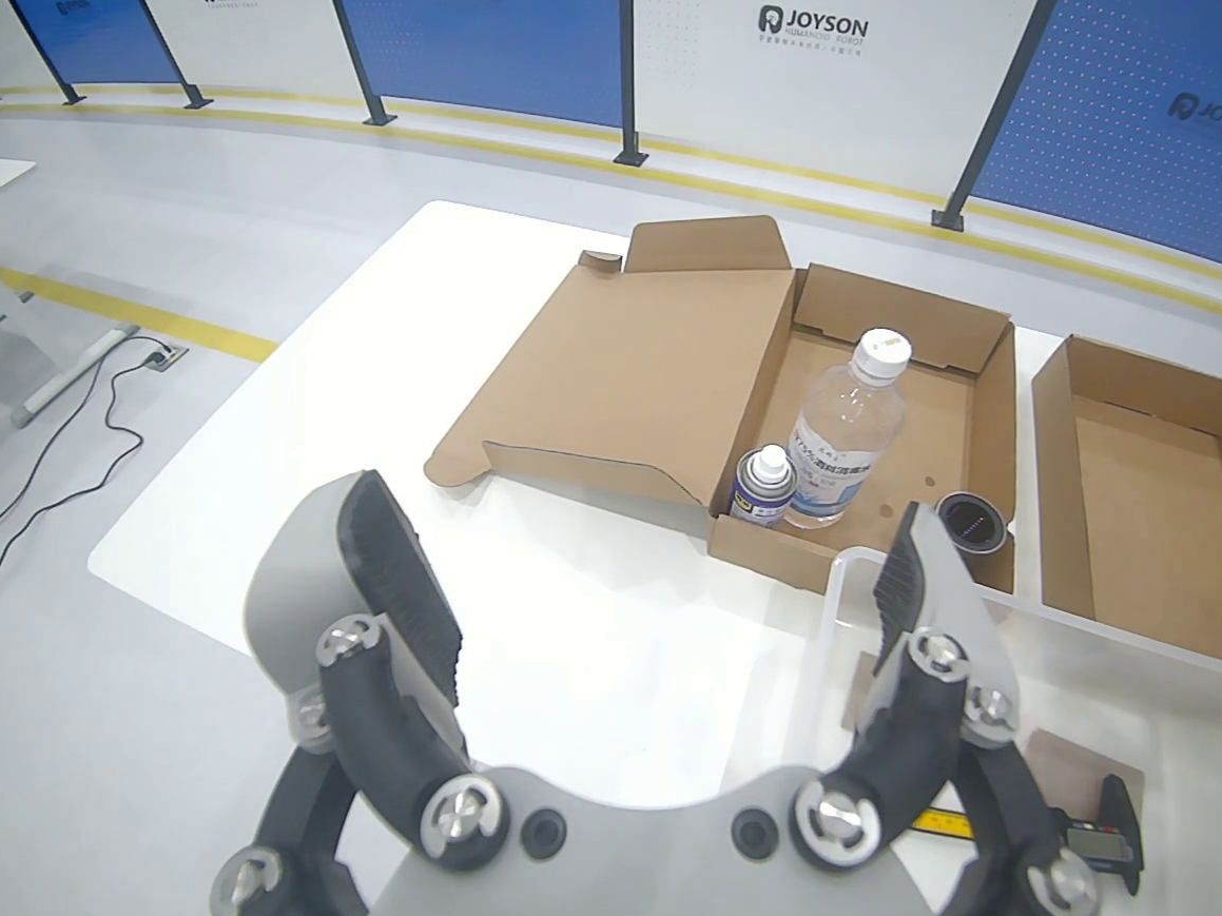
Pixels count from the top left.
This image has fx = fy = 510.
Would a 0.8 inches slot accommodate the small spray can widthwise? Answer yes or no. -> No
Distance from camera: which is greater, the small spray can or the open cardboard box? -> The open cardboard box
